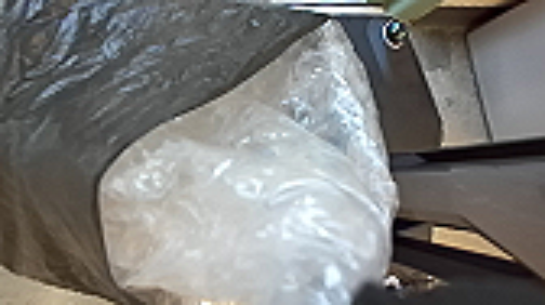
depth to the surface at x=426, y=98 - 59.3 cm
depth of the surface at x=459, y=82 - 107.8 cm
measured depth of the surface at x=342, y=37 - 17.2 cm
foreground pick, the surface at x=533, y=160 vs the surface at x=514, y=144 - The surface at x=533, y=160
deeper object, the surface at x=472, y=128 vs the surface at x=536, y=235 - The surface at x=472, y=128
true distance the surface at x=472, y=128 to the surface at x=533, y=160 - 112.0 cm
